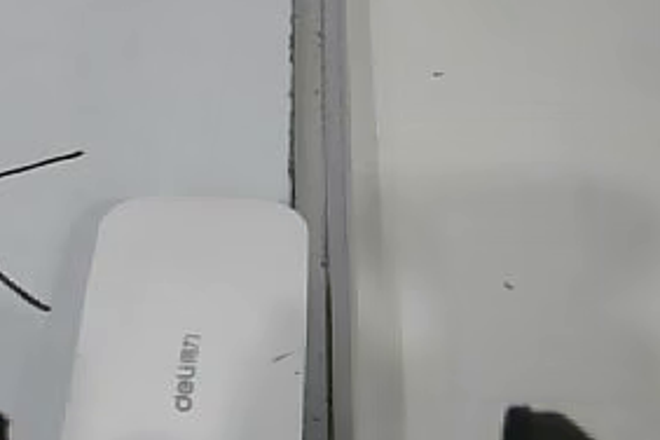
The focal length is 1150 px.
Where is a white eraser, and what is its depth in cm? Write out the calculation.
Location: (181, 427)
Opposite edges: (63, 423), (302, 433)
Apparent size = √((302 - 63)² + (433 - 423)²) = 239 px
Real size ≈ 6.1 cm
Distance from the camera = focal length × real size / apparent size = 1150 × 6.1 / 239 = 29.4 cm
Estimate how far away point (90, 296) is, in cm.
31.9
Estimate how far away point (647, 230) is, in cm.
37.9
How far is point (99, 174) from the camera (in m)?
0.381
